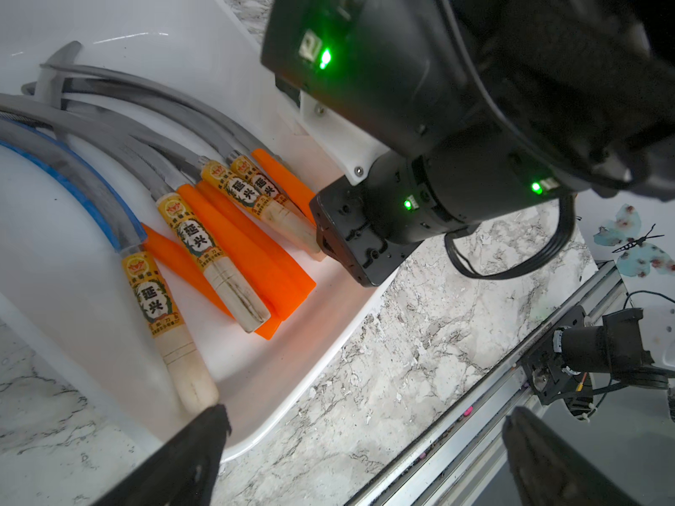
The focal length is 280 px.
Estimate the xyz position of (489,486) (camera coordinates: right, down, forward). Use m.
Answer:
(0.180, 0.258, 0.317)

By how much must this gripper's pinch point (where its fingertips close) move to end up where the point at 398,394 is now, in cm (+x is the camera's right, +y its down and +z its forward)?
(6.2, 10.0, 22.2)

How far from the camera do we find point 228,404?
0.243 meters

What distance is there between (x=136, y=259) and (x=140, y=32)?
0.770 ft

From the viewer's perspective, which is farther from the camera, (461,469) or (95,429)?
(461,469)

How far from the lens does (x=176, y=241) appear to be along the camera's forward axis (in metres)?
0.270

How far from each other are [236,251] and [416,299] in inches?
8.76

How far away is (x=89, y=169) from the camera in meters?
0.251

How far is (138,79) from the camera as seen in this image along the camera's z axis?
29.2cm

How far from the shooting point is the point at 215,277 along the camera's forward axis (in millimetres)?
239

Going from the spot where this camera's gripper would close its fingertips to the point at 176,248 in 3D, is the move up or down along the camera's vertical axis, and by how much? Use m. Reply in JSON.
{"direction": "up", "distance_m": 0.055}

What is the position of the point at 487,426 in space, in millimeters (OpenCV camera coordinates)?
(47, 51, 85)

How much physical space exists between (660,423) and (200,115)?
895mm

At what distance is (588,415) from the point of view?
1.362 feet

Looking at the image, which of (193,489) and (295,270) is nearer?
(193,489)

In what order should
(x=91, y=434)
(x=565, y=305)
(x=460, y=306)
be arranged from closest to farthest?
(x=91, y=434) → (x=460, y=306) → (x=565, y=305)

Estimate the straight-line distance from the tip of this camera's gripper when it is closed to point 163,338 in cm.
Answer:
19.2

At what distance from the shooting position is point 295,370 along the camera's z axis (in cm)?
23.2

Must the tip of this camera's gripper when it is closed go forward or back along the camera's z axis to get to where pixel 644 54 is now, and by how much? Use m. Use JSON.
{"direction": "back", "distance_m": 0.034}

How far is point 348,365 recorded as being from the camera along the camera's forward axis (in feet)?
0.997

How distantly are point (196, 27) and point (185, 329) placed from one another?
281 millimetres

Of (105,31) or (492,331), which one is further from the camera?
(492,331)

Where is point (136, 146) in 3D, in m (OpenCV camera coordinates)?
(-0.178, -0.089, 0.270)

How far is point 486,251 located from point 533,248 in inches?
5.01

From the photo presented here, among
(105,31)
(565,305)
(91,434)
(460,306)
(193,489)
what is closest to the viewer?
(193,489)

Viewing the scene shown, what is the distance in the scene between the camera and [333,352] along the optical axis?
0.743ft

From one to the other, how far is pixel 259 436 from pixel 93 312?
163 millimetres
